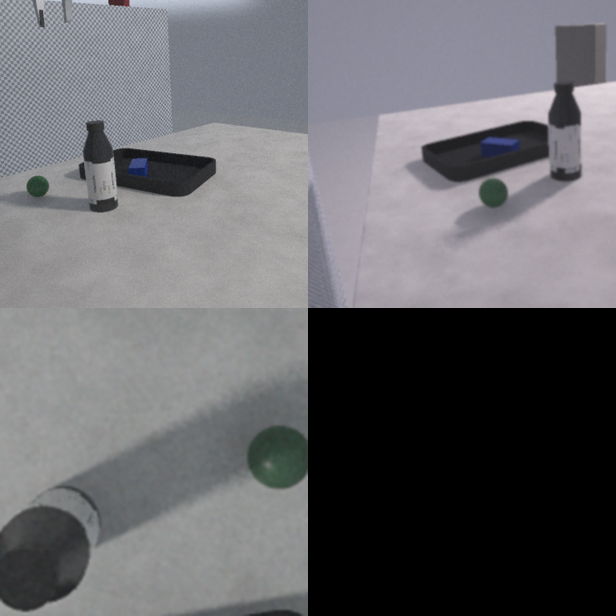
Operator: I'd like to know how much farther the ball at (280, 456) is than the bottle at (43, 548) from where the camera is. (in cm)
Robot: 10.1
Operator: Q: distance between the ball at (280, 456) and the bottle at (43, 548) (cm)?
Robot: 17.3
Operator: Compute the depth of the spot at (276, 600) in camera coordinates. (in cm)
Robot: 46.8
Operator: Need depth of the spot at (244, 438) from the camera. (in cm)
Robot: 45.8
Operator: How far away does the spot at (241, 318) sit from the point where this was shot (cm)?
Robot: 45.1
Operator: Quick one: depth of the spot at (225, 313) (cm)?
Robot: 45.0
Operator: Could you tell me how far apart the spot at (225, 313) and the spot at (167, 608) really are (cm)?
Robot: 21.1
